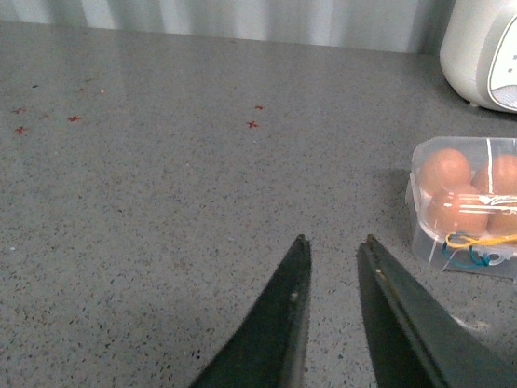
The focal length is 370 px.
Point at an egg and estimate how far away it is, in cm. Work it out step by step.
Location: (445, 169)
Edge pixels: (419, 177), (468, 163)
Size in the image = sqrt((468 - 419)^2 + (177 - 163)^2) = 51 px
Physical size ≈ 4.0 cm
Depth = focal length * physical size / size in the image = 370 * 4.0 / 51 = 29.0 cm
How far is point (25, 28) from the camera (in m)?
0.702
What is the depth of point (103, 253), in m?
0.274
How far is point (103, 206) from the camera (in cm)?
31.4
